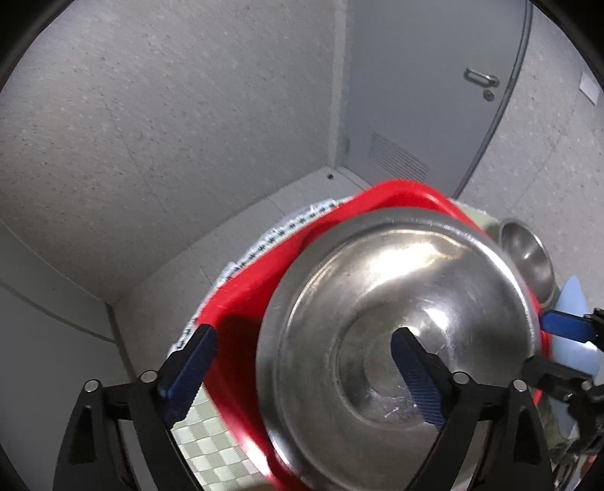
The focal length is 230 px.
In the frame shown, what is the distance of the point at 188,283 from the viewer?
1277mm

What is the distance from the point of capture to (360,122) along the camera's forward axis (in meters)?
1.243

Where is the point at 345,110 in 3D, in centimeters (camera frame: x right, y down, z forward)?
(27.5, -97.4, 125.1)

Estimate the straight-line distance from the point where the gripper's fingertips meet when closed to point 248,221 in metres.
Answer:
1.394

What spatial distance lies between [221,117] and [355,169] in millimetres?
1034

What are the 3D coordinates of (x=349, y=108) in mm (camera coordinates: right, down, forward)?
(295, -973, 1224)

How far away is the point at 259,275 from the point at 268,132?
120.7 cm

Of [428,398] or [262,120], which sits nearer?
[428,398]

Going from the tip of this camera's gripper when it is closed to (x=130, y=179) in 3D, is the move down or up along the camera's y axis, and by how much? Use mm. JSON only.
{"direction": "up", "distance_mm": 398}

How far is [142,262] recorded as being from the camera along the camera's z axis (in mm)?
1120

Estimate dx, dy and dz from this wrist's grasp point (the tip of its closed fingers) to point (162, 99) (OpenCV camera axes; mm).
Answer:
(-549, -674, 493)

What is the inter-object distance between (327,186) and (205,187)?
0.846 metres

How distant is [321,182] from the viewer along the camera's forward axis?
1.592 metres

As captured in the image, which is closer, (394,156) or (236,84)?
(236,84)

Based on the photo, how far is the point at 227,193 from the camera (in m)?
1.236

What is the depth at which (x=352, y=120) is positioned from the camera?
1.276 metres

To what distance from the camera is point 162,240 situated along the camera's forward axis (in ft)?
3.715

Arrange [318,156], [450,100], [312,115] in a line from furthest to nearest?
1. [318,156]
2. [312,115]
3. [450,100]

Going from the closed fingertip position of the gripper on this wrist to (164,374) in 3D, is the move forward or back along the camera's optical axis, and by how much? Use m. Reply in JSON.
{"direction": "back", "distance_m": 0.064}

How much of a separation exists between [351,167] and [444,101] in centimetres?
93.2

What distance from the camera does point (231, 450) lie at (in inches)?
8.31

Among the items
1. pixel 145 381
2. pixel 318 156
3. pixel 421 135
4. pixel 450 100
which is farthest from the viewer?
pixel 318 156

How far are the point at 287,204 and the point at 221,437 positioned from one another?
1412 mm

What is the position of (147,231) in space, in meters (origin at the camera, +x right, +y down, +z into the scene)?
(-0.814, -0.162, 1.019)

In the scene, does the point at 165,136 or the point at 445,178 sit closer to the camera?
the point at 165,136

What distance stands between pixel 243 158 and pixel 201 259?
25.65 inches

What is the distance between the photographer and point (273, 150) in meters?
1.218
